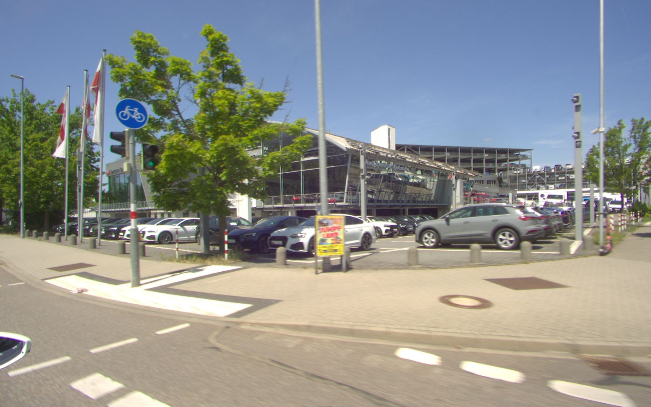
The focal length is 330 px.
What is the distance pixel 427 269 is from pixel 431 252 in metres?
4.32

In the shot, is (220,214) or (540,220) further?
(540,220)

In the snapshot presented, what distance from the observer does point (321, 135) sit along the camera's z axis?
752 centimetres

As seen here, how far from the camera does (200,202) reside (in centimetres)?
1011

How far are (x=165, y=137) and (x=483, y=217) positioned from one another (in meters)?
10.8

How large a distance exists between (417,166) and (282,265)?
33.1m

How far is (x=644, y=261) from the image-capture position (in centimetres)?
884

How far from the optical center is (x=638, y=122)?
68.7ft

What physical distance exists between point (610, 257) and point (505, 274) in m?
4.64

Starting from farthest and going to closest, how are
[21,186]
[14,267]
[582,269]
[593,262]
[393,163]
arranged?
1. [393,163]
2. [21,186]
3. [14,267]
4. [593,262]
5. [582,269]

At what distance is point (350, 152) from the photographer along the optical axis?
95.4 feet

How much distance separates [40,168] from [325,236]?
108ft

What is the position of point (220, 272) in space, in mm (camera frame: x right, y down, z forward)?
(-2495, 1415, 7846)

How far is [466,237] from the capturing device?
12243 millimetres

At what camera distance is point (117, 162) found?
215ft

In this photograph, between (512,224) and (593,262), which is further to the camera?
(512,224)

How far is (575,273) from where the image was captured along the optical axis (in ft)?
24.0

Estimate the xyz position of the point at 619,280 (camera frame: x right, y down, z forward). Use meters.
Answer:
(5.92, 1.38, 6.71)

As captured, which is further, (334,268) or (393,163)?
(393,163)

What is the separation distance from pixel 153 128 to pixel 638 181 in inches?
1080

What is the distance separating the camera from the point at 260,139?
10271 mm

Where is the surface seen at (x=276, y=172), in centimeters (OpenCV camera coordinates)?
(-135, -98, 913)

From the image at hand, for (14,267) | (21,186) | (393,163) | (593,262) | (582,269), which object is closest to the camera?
(582,269)
